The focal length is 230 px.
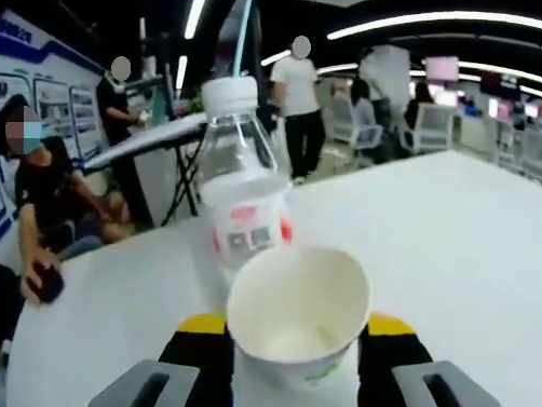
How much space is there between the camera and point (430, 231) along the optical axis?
0.822 ft

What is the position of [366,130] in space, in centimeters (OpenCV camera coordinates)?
(104.4, -83.0, 229.3)

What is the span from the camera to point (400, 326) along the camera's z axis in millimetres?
77

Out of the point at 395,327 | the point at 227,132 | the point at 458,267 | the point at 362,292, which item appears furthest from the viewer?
the point at 458,267

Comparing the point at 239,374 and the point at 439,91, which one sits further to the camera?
the point at 439,91

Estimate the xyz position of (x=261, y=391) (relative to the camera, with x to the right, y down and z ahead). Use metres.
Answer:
(-0.010, 0.129, 0.118)

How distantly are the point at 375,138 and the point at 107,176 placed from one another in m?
3.862

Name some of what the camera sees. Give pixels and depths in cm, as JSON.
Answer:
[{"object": "paper cup", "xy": [298, 312], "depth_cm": 12.2}]

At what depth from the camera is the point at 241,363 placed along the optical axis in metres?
0.141

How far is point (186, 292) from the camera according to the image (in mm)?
215

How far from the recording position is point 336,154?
3.347 m

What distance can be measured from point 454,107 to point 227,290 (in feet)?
10.606

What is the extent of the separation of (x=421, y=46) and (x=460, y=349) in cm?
548.4

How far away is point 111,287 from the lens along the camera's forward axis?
8.79 inches

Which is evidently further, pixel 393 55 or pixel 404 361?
pixel 393 55

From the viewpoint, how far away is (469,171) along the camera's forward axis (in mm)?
438

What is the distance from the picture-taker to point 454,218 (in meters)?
0.266

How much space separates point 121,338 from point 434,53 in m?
5.579
